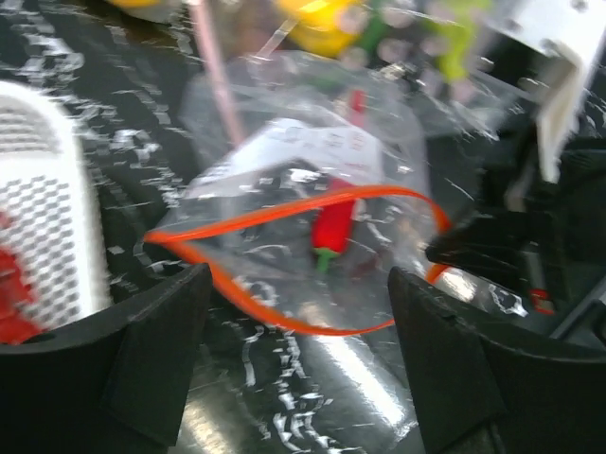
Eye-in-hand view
> how far between the red chili pepper at pixel (334, 228) and the spot at pixel (441, 422)
around 24.4 cm
> camera to the spot at pixel (217, 419) distance pls
around 30.9 cm
> Would you say the spot at pixel (428, 427) or the red chili pepper at pixel (334, 228) is farther from the camera?
the red chili pepper at pixel (334, 228)
> I'd like the distance from the camera to the spot at pixel (441, 422).
around 9.2 cm
> Does the spot at pixel (96, 426) or the spot at pixel (309, 360) sit farther from the camera?
the spot at pixel (309, 360)
> Let me know the depth of the spot at pixel (296, 53).
around 37.2 cm
> Guess how far the spot at pixel (476, 85) is from the lens.
around 37.9 cm
